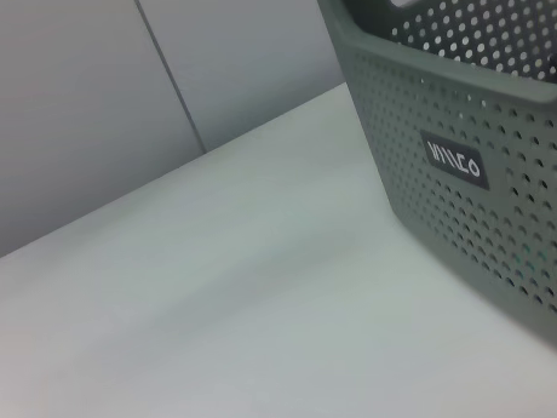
What distance is point (185, 298) from the camera at? Report lengths in meters.
0.567 m
How far is point (441, 121) located from point (472, 119)? Report lengths in meters.
0.029 m
I want to know how far point (309, 275) is from the camera. Report lengths in meters.
0.532 m
How much distance separates the camera from point (418, 26)? Report lengths in meters.
0.539 m
Say which is more distant from the camera: point (441, 121) or point (392, 155).
point (392, 155)
Point (290, 147) and point (472, 119): which one is nearer to the camera?
point (472, 119)
